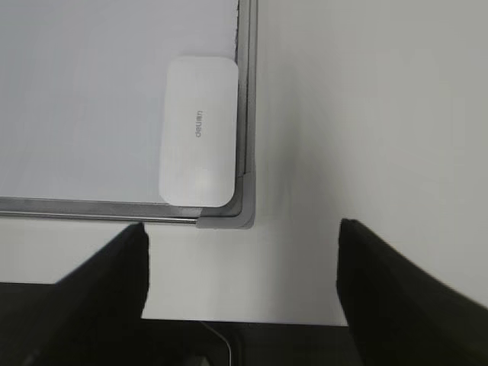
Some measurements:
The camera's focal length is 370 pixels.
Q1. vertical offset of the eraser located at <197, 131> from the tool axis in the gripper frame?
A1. 25 millimetres down

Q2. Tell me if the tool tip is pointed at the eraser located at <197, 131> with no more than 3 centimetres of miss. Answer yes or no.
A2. no

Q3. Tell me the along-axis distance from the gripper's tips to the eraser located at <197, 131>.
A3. 191 millimetres

